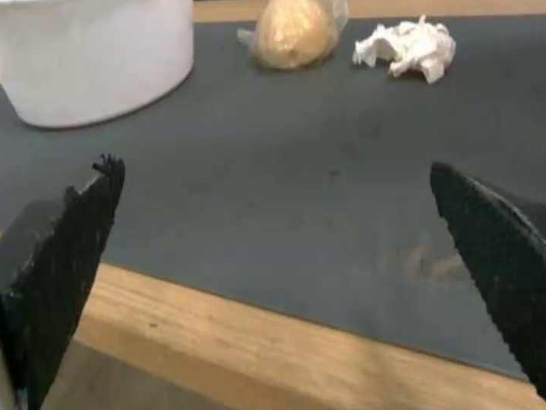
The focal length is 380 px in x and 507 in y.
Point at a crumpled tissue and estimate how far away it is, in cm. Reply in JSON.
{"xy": [410, 46], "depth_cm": 34.1}
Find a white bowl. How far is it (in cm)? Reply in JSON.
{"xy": [88, 41], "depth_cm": 30.7}
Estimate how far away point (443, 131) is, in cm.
27.4
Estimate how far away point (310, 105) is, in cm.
33.4
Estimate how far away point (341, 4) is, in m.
0.466
